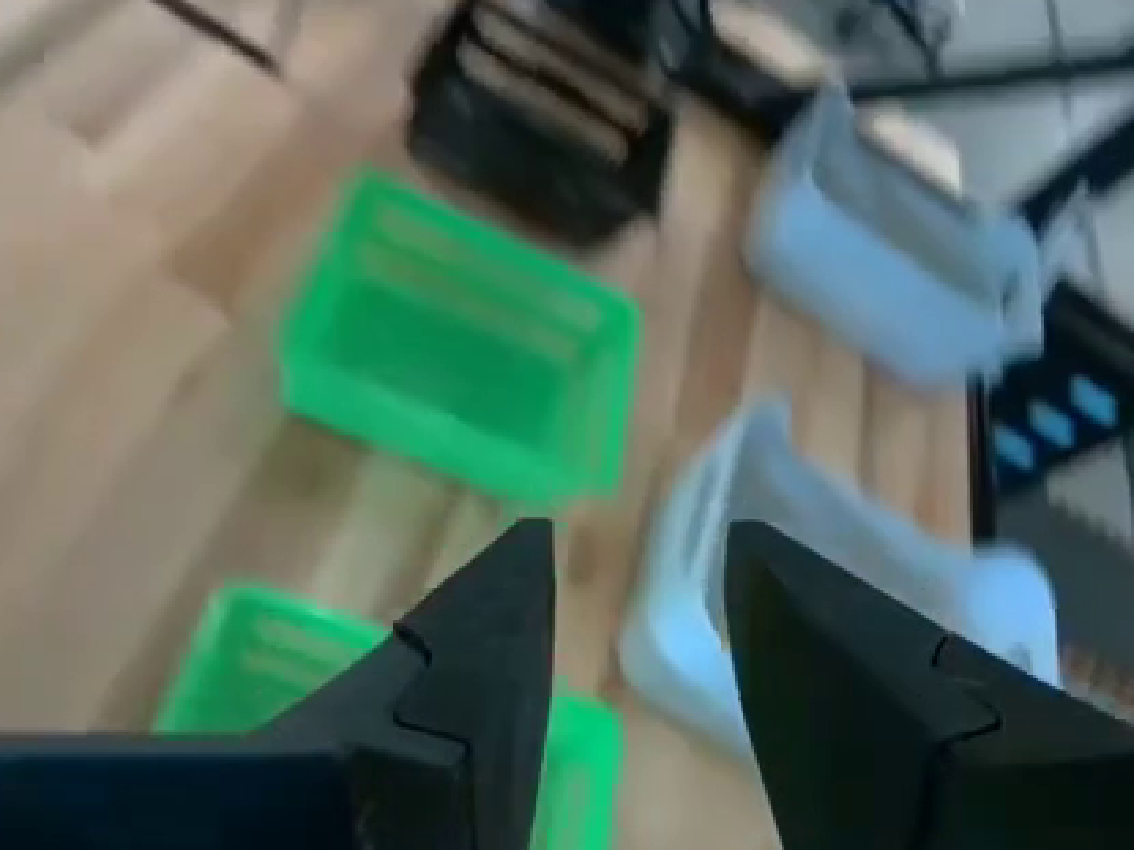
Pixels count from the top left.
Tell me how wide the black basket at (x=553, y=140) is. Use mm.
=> 154mm
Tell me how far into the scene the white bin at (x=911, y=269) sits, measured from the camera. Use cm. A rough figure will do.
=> 55cm
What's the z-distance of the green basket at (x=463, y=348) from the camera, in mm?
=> 452mm
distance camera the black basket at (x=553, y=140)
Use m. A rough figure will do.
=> 0.51m
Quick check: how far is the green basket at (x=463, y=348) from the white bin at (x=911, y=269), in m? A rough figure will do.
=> 0.29m
